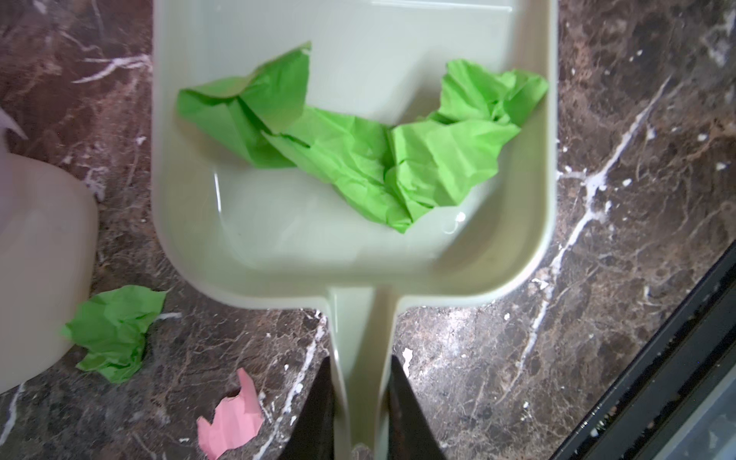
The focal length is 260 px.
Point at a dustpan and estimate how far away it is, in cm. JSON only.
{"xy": [264, 238], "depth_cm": 9.6}
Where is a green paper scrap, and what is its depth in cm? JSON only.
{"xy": [108, 326], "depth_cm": 22.3}
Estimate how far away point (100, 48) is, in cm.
24.5
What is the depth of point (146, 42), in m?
0.242
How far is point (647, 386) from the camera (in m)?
0.215
